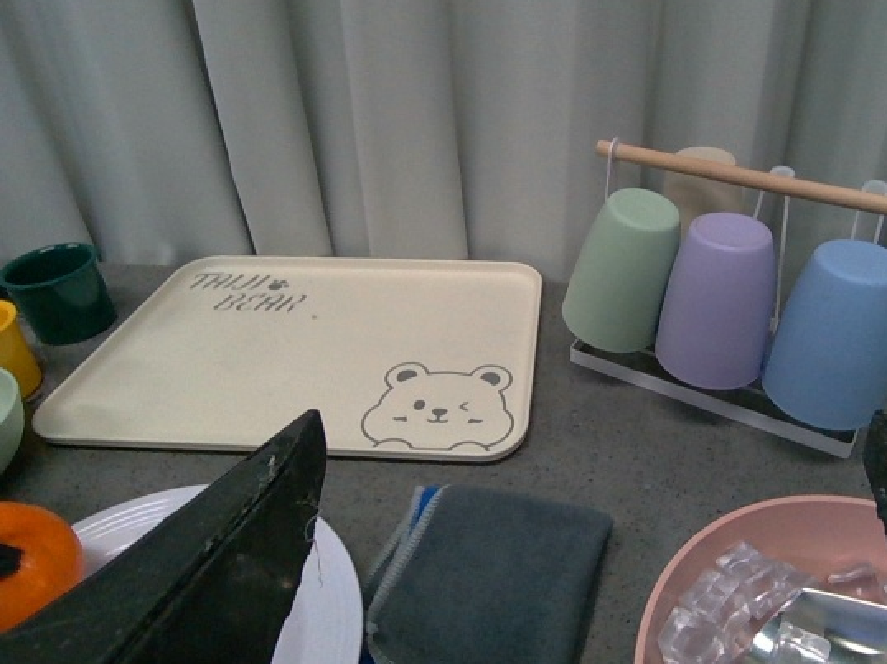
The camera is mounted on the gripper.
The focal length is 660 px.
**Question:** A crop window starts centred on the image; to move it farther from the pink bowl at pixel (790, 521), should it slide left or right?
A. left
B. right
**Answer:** A

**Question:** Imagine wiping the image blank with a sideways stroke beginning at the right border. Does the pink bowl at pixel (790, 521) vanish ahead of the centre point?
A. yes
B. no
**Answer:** A

